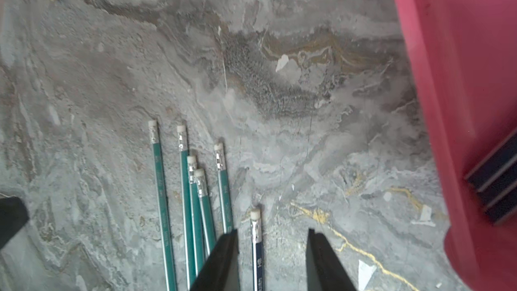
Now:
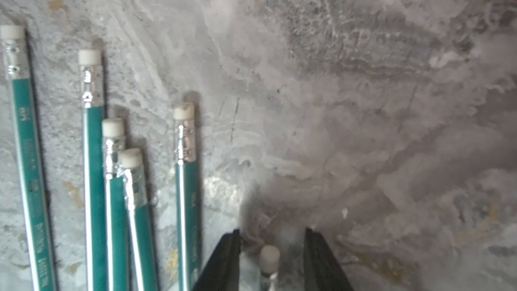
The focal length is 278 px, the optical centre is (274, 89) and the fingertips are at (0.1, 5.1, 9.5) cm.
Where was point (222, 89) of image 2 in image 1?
[233, 134]
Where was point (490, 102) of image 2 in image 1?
[343, 120]
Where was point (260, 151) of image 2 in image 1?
[252, 161]
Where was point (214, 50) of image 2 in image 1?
[229, 116]
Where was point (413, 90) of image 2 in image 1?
[310, 120]
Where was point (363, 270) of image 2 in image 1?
[306, 218]
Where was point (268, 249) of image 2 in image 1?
[262, 212]
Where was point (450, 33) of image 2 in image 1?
[320, 91]
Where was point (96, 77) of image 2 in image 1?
[184, 137]
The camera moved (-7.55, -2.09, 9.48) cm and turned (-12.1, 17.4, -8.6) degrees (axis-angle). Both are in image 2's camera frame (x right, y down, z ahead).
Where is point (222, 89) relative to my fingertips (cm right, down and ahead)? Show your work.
Same point in image 1: (233, 134)
Lens distortion: small
Without the rotation = (233, 134) rotated by (12.1, -17.4, 8.6) degrees = (138, 62)
Parallax in x = 138 - 222 = -84 px
Pixels from centre = 138 - 274 = -136 px
Depth = (focal length · move right - pixels from centre · move ahead) / parallax = (278 · (-7.55) - (-136) · 9.48) / (-84) = (-2098.9 - (-1289.28)) / (-84) = -809.62 / (-84) = 9.6 cm
Right of the camera = (x - centre x) · depth / focal length = (222 - 274) · 9.6 / 278 = -1.8 cm
Down from the camera = (y - centre y) · depth / focal length = (89 - 89) · 9.6 / 278 = 0.0 cm
Offset = (right, down, depth) - fingertips = (-1.8, 0.0, 9.6) - (0.1, 5.1, 9.5) = (-1.9, -5.1, 0.1) cm
Is that point where the fingertips would close? no
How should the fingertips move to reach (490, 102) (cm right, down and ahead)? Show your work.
Same point in image 1: (343, 120)
Lens distortion: small
Without the rotation = (343, 120) rotated by (12.1, -17.4, 8.6) degrees = (256, 64)
Parallax in x = 256 - 490 = -234 px
Pixels from centre = 256 - 274 = -18 px
Depth = (focal length · move right - pixels from centre · move ahead) / parallax = (278 · (-7.55) - (-18) · 9.48) / (-234) = (-2098.9 - (-170.64)) / (-234) = -1928.26 / (-234) = 8.2 cm
Right of the camera = (x - centre x) · depth / focal length = (490 - 274) · 8.2 / 278 = 6.4 cm
Down from the camera = (y - centre y) · depth / focal length = (102 - 89) · 8.2 / 278 = 0.4 cm
Offset = (right, down, depth) - fingertips = (6.4, 0.4, 8.2) - (0.1, 5.1, 9.5) = (6.3, -4.7, -1.3) cm
Is that point where the fingertips would close? no
